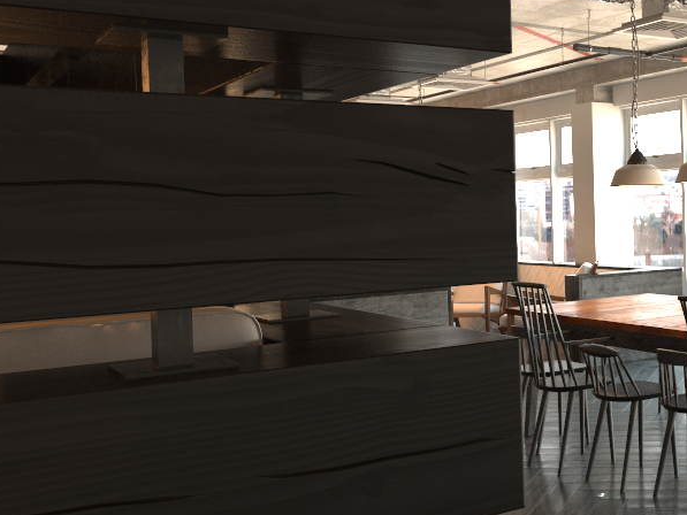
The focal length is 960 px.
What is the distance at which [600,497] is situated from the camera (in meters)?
4.65

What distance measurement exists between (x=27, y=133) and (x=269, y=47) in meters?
0.39

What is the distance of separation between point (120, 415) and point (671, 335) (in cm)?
371

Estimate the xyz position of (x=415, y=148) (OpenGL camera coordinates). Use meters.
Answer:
(0.11, 0.17, -1.58)

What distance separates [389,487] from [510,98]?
1169cm

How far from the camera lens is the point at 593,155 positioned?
10.9 metres

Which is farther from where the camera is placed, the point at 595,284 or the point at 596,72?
the point at 596,72

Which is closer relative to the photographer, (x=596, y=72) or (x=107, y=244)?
(x=107, y=244)

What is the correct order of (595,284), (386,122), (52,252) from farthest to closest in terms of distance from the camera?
1. (595,284)
2. (386,122)
3. (52,252)

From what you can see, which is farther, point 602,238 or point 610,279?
point 602,238

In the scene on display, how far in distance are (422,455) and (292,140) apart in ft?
1.72

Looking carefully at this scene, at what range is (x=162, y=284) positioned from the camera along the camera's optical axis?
147 centimetres

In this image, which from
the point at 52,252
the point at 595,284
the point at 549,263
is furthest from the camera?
the point at 549,263

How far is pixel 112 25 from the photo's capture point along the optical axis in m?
1.52

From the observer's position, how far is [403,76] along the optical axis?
195cm

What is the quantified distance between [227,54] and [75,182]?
0.40 metres

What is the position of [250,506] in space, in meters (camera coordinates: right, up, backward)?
(-0.12, -0.35, -1.52)

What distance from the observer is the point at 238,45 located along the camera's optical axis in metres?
1.65

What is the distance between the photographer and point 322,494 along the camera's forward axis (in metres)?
1.55

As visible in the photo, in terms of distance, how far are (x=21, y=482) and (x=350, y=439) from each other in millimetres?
396

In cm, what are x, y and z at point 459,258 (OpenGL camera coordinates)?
(18, 0, -161)

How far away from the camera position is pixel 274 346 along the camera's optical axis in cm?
178

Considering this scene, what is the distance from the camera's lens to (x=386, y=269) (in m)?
1.57
